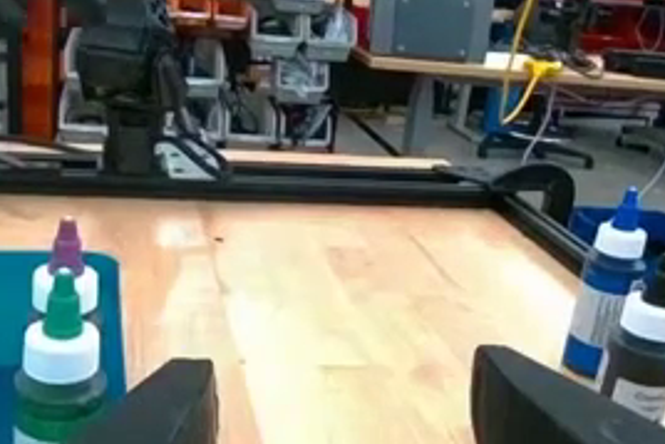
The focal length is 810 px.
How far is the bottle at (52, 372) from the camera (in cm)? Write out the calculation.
Physical size ≈ 2.9 cm
Edges: (21, 372), (100, 372)
Size in the image = 100 − 21 = 79 px
Distance = focal length × physical size / size in the image = 810 × 2.9 / 79 = 29.7 cm
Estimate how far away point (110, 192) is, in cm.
74.9
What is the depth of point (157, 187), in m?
0.76
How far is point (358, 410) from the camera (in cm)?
44.7
